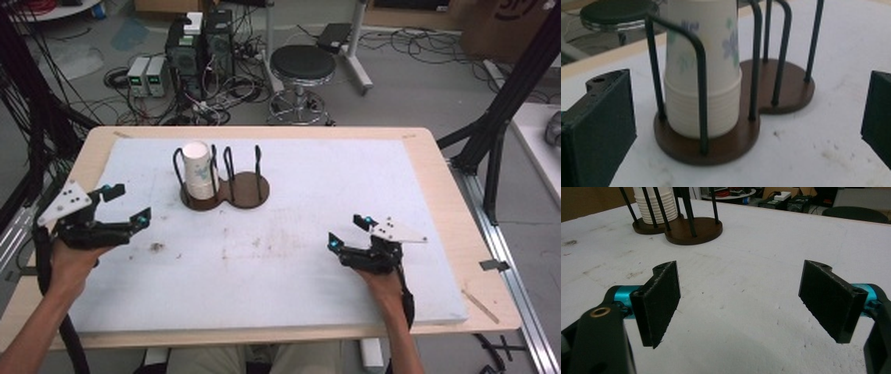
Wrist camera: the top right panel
> Estimate how far from the lens the cups at [721, 75] is. Answer in inches.
9.5
> What is the distance between the camera and the surface at [792, 111]? Answer in inches.
12.8
> So how far away from us is the surface at [567, 33] in this picture? Answer in inches.
75.1
